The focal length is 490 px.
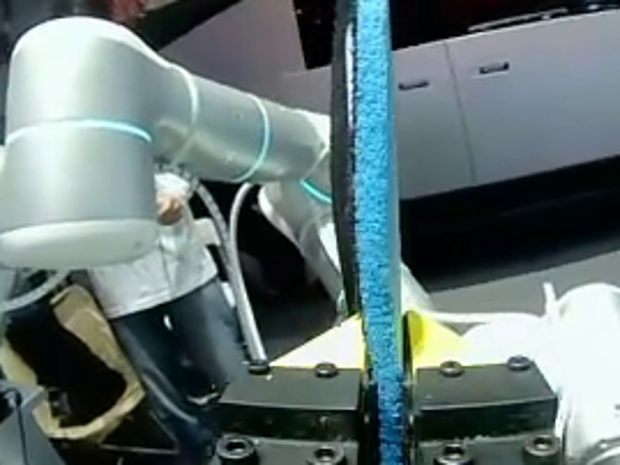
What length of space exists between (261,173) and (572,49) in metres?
2.231

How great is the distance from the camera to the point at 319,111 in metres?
2.531

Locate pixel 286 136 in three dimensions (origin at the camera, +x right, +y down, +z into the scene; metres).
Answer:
(-0.027, -0.108, 0.549)

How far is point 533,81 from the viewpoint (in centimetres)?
220.9

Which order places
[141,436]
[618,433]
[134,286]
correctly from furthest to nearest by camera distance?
1. [141,436]
2. [134,286]
3. [618,433]

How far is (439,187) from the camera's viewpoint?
256.3 cm

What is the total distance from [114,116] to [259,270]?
107.93 inches

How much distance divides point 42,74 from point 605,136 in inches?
103.74

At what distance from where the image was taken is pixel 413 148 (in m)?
2.498

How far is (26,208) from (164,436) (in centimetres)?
182.8

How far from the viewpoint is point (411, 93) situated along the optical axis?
7.826 ft

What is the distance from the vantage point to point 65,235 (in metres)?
0.319

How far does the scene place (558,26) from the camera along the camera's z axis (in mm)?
2064

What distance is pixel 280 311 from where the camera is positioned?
2.913m

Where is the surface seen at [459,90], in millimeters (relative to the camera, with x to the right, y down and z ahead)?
(758, -712, 2321)

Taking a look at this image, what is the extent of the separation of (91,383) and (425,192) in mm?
1930

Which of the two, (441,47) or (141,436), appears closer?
(141,436)

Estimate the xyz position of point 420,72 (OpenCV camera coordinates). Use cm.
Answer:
(55.6, -80.7, 233.3)

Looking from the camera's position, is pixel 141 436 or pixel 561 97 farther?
pixel 561 97

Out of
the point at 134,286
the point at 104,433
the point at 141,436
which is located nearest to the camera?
the point at 134,286

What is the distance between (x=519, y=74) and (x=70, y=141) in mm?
2377

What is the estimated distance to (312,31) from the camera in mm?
2433
